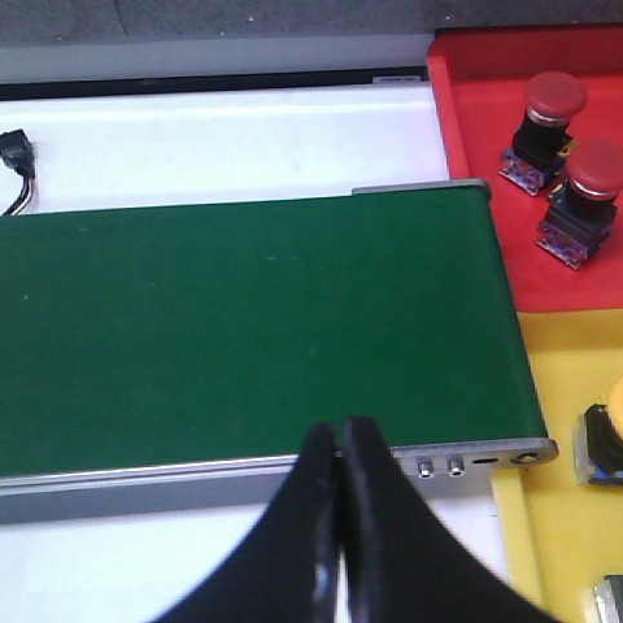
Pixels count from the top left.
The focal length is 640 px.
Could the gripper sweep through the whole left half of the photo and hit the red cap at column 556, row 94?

no

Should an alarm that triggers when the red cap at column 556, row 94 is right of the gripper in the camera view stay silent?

no

